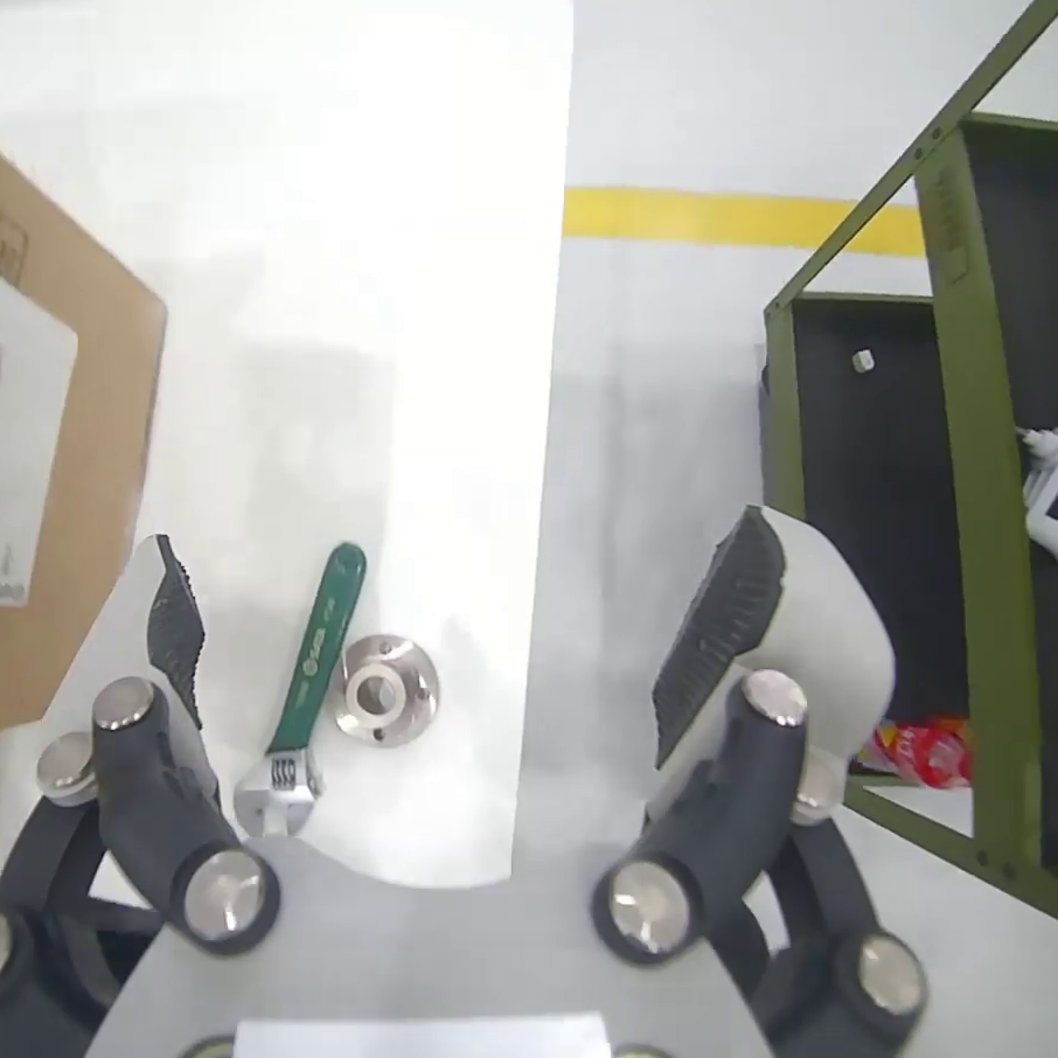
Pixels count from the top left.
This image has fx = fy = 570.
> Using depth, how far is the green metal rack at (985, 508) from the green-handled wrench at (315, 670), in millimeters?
528 millimeters.
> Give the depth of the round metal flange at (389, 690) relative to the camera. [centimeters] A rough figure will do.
29 centimeters.
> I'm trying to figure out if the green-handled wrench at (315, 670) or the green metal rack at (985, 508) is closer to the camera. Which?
The green-handled wrench.
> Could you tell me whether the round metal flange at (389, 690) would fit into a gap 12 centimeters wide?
Yep.
